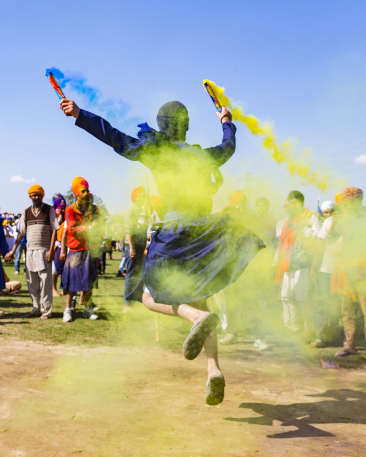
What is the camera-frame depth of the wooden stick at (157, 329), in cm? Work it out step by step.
Opposite edges: (156, 313), (157, 342)
Real span across the view ~ 38.6 cm
Span in pixels = sqrt((157 - 156)**2 + (342 - 313)**2) = 29 px
Focal length ~ 490 px
Depth = focal length * real span / span in pixels = 490 * 38.6 / 29 = 652.2 cm
